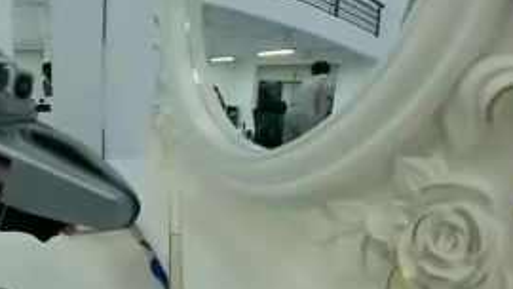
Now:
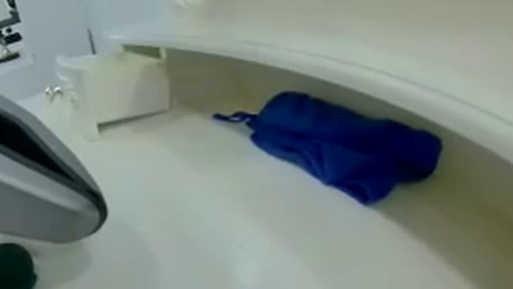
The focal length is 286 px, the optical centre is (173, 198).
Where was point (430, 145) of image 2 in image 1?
out of view
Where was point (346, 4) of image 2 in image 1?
[215, 193]
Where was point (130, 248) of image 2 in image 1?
out of view
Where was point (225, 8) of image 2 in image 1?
[170, 166]
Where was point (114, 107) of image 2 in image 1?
hidden
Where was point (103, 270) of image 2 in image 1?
out of view
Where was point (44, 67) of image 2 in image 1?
hidden
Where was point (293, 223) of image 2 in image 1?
out of view
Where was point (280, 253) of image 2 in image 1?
out of view
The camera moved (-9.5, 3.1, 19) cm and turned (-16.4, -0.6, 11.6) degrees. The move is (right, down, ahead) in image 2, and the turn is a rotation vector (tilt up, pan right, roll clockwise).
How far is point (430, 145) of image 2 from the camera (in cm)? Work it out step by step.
Same point in image 1: out of view, so can't triangulate
Depth by eye ≈ 15.4 cm
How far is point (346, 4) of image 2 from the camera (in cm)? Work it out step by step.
Same point in image 1: (215, 193)
Lens distortion: too large to triangulate
Depth by eye ≈ 19.1 cm
